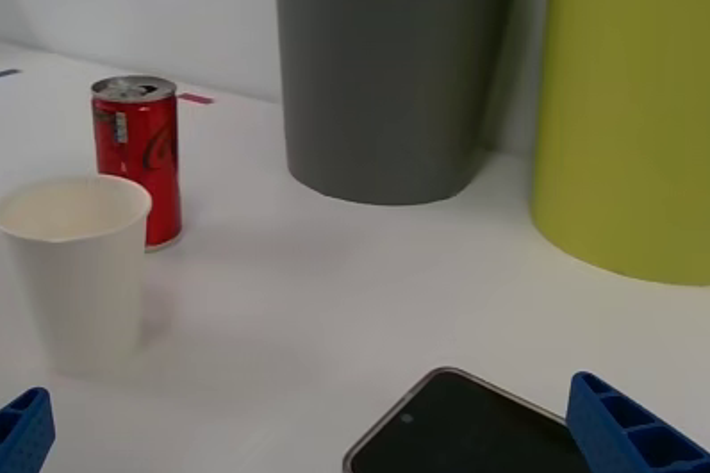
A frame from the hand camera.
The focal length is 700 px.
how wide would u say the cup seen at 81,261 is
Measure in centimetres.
It's about 5.7 centimetres across.

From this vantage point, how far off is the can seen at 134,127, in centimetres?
Close to 41.5 centimetres.

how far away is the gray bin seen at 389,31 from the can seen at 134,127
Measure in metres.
Roughly 0.183 metres.

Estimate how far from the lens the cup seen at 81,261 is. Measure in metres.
0.307 metres.

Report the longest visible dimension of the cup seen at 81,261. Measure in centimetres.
9.5 centimetres.

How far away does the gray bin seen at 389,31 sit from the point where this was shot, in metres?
It's about 0.474 metres away.

